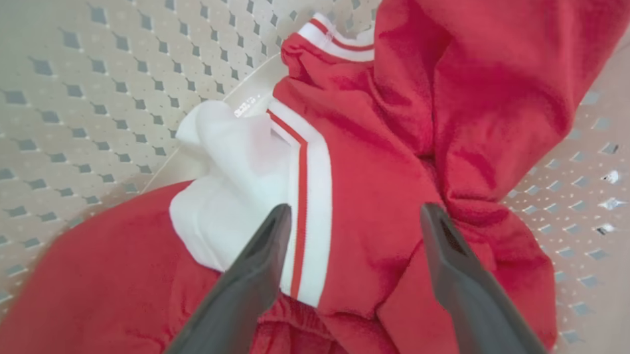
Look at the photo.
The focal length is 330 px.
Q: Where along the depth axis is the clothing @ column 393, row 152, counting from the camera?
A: The clothing @ column 393, row 152 sits about 5.1 inches away.
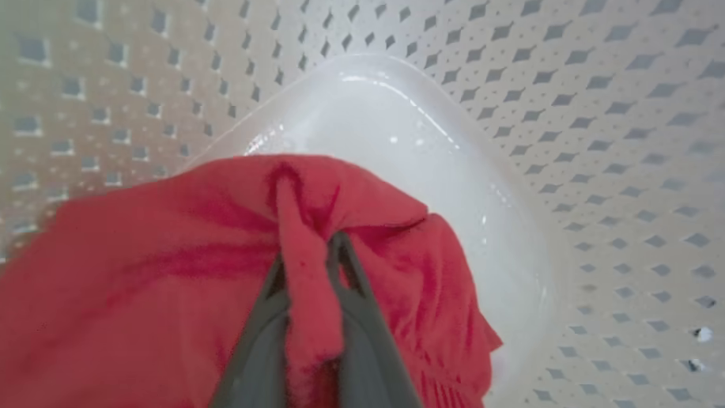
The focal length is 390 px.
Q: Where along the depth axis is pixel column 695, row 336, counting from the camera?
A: Pixel column 695, row 336 sits about 5.9 inches away.
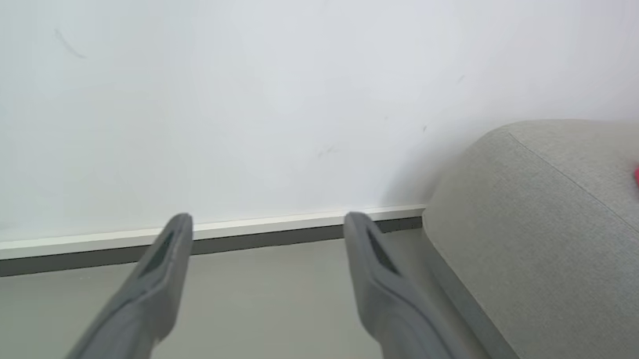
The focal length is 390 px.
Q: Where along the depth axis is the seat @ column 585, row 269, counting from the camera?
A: The seat @ column 585, row 269 sits about 19.0 inches away.
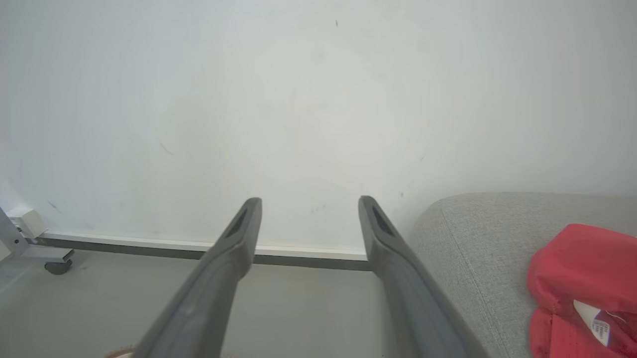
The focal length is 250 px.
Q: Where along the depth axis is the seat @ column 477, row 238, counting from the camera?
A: The seat @ column 477, row 238 sits about 12.5 inches away.
